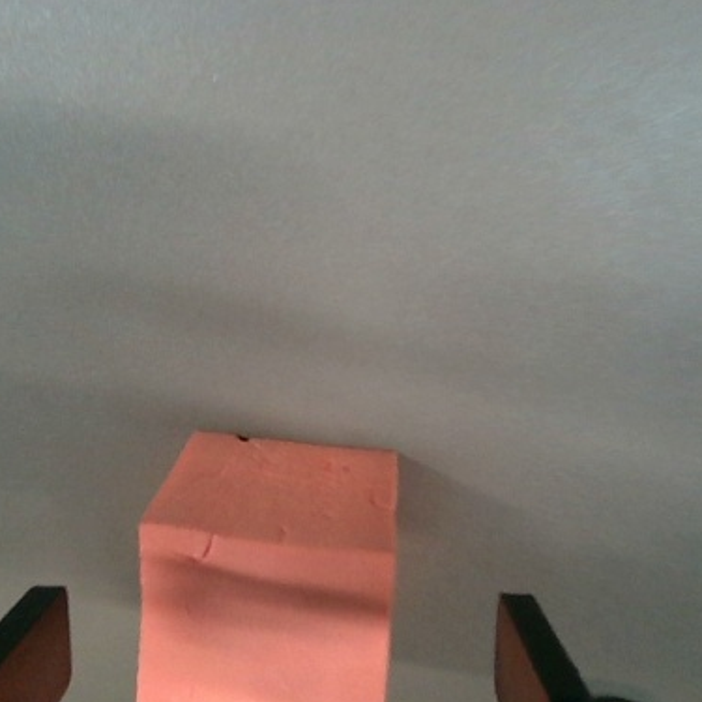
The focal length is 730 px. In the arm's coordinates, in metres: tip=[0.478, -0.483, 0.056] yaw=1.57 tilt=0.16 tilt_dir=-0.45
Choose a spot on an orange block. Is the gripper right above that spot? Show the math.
Orange block: at (270, 594)
Where the gripper would land: (286, 621)
Offset right in the image ≈ -0.003 m
Offset up in the image ≈ 0.007 m
Image right, in the arm's axes = (cos(yaw), sin(yaw)) = (cos(1.57), sin(1.57)) = (0.001, 1.000)
Image up, in the arm's axes = (-sin(yaw), cos(yaw)) = (-1.000, 0.001)
Move = offset right * image right + offset up * image up = -0.003 * (0.001, 1.000) + 0.007 * (-1.000, 0.001) = (-0.007, -0.003) m
Goal = tip + move = (0.478, -0.483) + (-0.007, -0.003) = (0.471, -0.486) m
Length of the move = sqrt((-0.007)^2 + (-0.003)^2) = 0.008 m
Lined up (within 0.02 m)? 0.008 < 0.02, so yes
